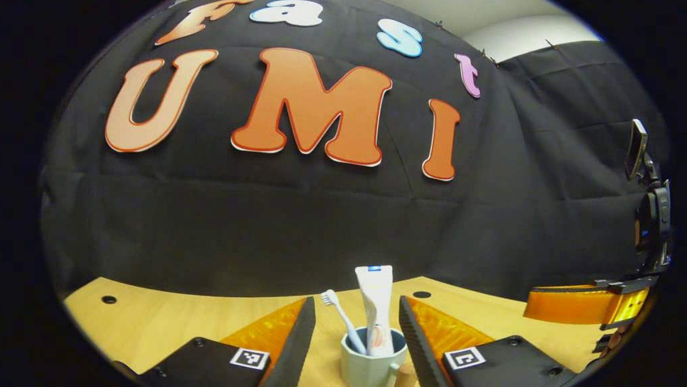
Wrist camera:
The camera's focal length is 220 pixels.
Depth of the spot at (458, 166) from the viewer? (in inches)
27.2 in
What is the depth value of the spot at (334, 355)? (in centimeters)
27.3 cm
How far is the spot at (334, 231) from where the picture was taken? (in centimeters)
53.5 cm
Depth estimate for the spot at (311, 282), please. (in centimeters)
51.9 cm
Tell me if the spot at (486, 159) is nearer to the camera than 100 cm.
yep
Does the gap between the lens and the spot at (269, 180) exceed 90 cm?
nope
